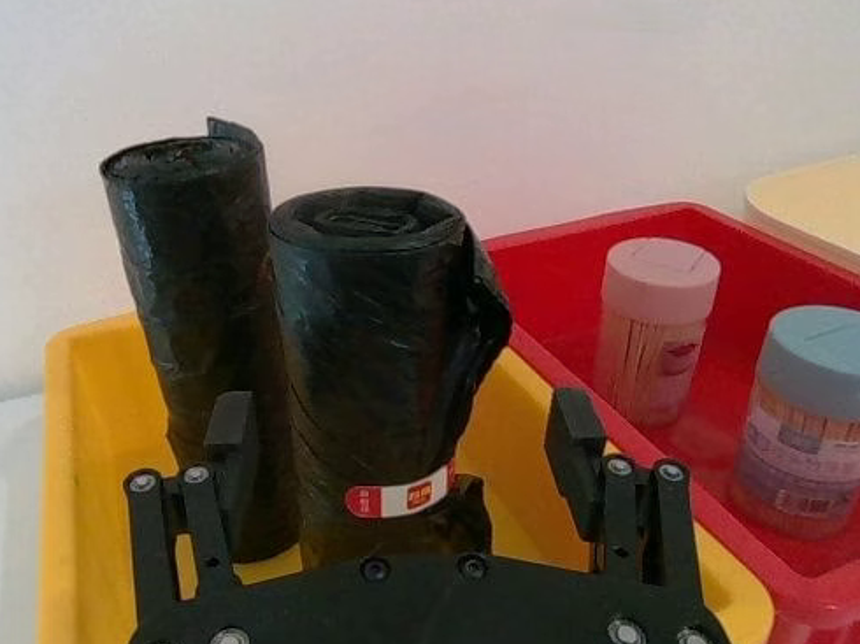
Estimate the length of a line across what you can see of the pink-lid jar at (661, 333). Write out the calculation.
True size ≈ 4.8 cm
Endpoints: (599, 323), (703, 340)
Apparent size = sqrt((703 - 599)^2 + (340 - 323)^2) = 105 px
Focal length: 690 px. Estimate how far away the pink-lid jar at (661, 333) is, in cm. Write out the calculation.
Distance from the camera = focal length * true size / apparent size = 690 * 4.8 / 105 = 31.5 cm
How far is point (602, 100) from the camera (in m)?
0.450
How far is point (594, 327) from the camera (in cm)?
43.1
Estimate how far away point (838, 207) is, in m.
0.528
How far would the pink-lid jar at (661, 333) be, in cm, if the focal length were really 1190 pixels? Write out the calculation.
Distance from the camera = focal length * true size / apparent size = 1190 * 4.8 / 105 = 54.4 cm
